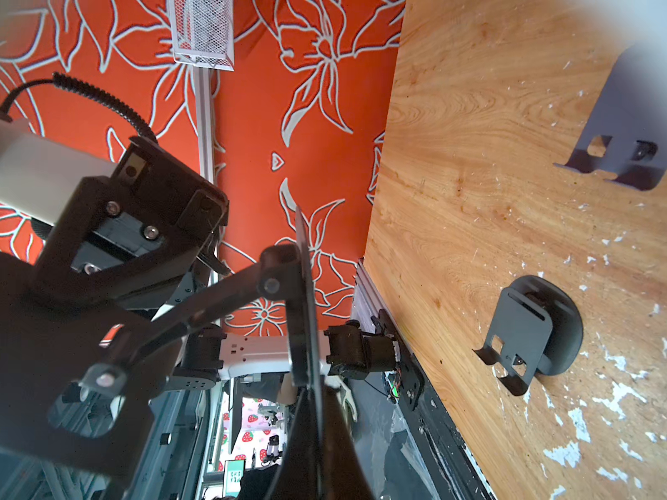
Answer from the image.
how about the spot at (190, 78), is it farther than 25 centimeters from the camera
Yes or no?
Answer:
Yes.
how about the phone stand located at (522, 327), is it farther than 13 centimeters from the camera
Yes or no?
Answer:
Yes.
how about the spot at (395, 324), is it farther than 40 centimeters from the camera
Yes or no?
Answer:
Yes.
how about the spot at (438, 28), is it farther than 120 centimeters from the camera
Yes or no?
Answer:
No.
